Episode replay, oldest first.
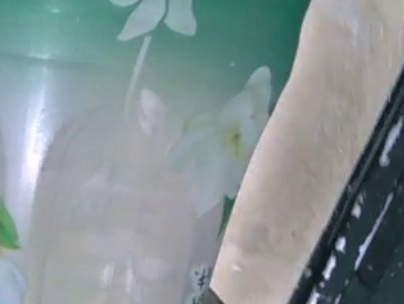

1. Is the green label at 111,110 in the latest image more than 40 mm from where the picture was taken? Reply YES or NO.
YES.
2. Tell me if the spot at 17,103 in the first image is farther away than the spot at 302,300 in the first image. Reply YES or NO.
NO.
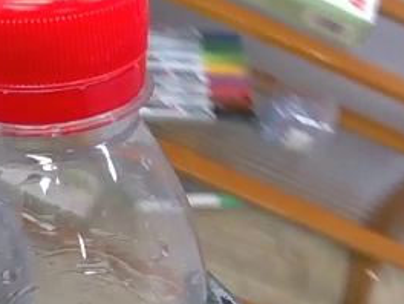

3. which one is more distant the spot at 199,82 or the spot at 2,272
The spot at 199,82 is farther.
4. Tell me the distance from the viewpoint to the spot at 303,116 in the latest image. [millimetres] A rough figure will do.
586 mm, roughly.
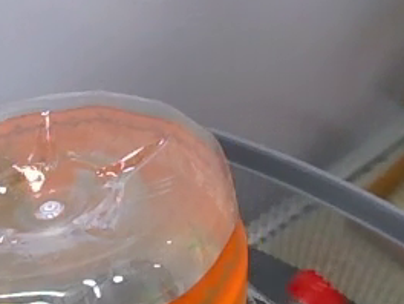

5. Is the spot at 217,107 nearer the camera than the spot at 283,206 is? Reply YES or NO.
NO.
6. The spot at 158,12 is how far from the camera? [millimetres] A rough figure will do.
Roughly 381 mm.
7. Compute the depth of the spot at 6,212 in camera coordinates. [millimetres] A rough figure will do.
I'd say 106 mm.
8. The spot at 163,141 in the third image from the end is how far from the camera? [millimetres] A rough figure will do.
I'd estimate 89 mm.
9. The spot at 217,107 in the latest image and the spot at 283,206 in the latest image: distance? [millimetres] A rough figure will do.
Straight line: 153 mm.
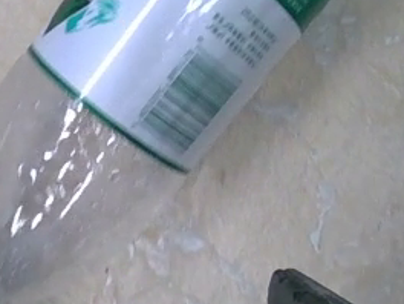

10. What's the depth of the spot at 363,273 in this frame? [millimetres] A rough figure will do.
Approximately 242 mm.
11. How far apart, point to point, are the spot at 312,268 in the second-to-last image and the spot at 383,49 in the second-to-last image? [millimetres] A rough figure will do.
Approximately 272 mm.
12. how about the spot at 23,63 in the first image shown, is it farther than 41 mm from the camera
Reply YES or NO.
YES.
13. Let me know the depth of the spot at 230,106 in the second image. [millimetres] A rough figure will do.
About 609 mm from the camera.
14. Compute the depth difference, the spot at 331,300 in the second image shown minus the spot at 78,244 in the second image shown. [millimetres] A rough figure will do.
My estimate is 627 mm.
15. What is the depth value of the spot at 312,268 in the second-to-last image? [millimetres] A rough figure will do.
The spot at 312,268 in the second-to-last image sits about 394 mm away.
